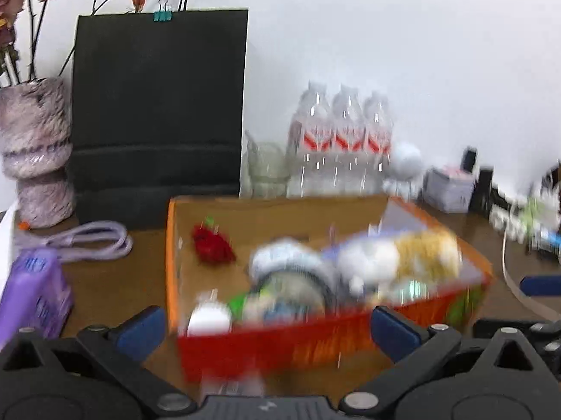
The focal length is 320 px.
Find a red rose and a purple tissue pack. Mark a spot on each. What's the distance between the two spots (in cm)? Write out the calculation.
Red rose: at (211, 244), depth ≈ 36.8 cm
Purple tissue pack: at (19, 298), depth ≈ 20.1 cm
Gap in the image plane ≈ 14.4 cm
Depth gap = 36.8 − 20.1 = 16.7 cm
Distance = √(gap in the image plane² + depth gap²) = √(14.4² + 16.7²) = 22.1 cm
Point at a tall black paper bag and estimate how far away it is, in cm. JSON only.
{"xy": [158, 113], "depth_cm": 40.8}
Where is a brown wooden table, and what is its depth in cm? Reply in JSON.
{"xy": [120, 280], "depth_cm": 35.2}
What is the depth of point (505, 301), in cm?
35.5
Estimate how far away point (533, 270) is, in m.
0.43
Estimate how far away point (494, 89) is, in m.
0.60
